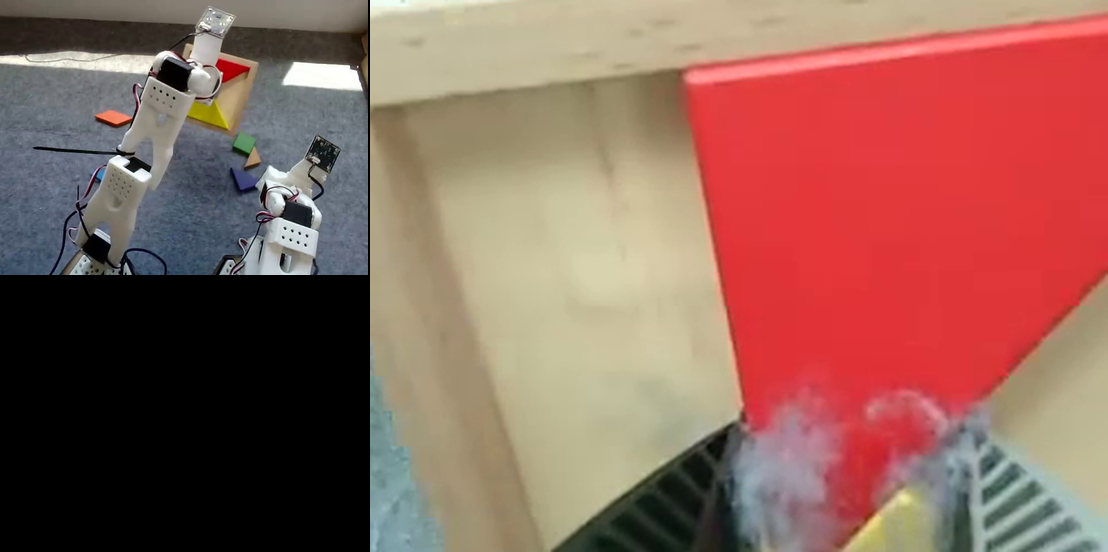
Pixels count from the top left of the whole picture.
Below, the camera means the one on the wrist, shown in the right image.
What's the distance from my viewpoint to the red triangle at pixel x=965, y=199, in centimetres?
12.0
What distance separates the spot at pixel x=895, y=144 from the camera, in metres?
0.119
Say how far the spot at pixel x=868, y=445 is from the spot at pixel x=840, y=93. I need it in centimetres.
4.4
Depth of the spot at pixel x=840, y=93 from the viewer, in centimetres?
11.8
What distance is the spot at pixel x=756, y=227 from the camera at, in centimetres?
12.3
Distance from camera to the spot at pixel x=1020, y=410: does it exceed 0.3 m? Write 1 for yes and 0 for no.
0
